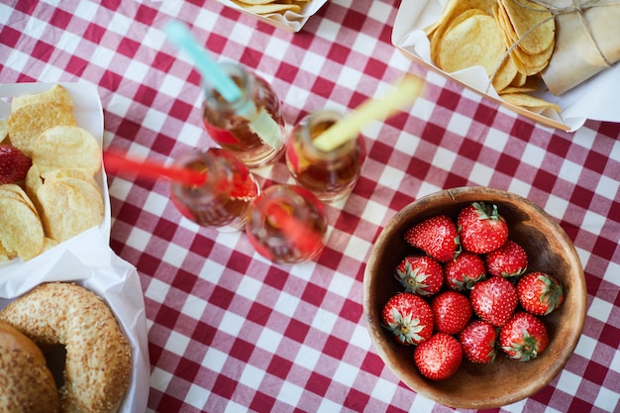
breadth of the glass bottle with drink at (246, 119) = 2.1 in
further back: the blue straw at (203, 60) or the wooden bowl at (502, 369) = The wooden bowl
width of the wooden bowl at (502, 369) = 6.6 in
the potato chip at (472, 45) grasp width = 1.9 in
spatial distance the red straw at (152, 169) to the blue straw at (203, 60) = 3.5 in
